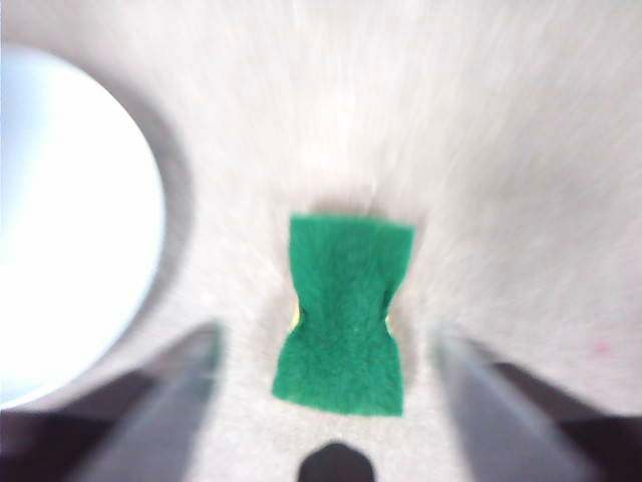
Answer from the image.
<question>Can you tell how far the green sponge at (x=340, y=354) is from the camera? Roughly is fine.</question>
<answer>That's 9 inches.</answer>
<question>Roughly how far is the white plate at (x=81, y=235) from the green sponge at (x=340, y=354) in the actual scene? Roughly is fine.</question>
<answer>It's about 7 inches.</answer>
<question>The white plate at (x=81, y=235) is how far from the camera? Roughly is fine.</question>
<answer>About 11 inches from the camera.</answer>
